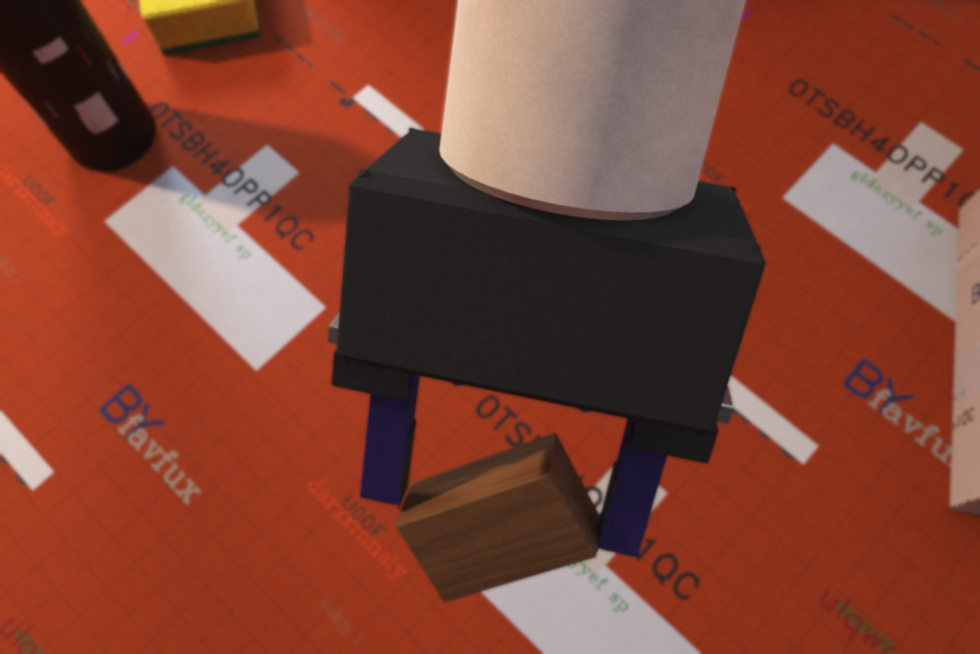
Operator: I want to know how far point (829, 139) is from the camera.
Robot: 22.2 inches
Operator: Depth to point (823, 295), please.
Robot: 20.5 inches
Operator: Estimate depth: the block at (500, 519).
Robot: 9.9 inches
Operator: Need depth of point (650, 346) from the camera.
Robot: 8.0 inches
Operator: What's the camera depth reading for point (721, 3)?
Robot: 7.0 inches
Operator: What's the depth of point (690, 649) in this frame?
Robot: 17.5 inches
